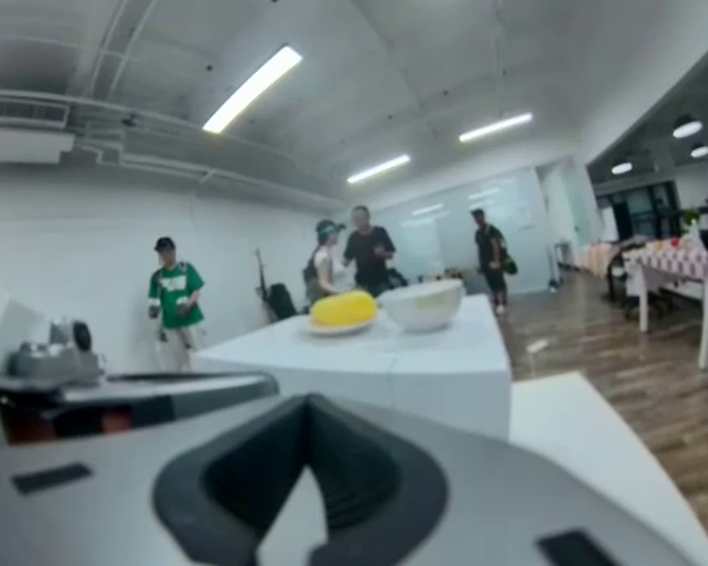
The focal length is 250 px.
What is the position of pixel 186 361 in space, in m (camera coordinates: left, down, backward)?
(1.680, 0.830, -2.088)

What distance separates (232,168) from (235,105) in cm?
189.0

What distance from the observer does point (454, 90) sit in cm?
369.1

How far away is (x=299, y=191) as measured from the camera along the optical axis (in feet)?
14.483

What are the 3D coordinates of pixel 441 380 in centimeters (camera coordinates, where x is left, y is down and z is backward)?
(-7.1, 7.8, -19.1)

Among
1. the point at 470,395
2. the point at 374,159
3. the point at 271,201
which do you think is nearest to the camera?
the point at 470,395

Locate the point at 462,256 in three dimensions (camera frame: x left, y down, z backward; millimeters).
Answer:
(-2254, -526, -5043)

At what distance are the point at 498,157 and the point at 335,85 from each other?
136.55 inches

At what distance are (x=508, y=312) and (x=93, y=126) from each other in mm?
5995

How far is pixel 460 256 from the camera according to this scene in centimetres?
505.7

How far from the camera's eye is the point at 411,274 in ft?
18.341

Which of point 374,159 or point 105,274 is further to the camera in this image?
point 374,159

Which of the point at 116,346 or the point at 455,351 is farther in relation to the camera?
the point at 116,346

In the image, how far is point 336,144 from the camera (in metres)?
4.805

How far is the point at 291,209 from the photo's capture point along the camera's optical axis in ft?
16.147

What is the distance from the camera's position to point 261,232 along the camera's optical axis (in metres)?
4.095

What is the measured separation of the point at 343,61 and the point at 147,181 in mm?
3101

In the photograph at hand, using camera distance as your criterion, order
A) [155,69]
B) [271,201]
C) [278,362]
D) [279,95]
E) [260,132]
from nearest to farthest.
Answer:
[278,362] < [155,69] < [279,95] < [260,132] < [271,201]

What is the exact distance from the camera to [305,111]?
343.8cm

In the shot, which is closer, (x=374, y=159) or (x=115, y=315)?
(x=115, y=315)

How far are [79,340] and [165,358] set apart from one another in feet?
9.406

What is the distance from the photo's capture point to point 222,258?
3325mm

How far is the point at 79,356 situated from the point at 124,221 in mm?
3431
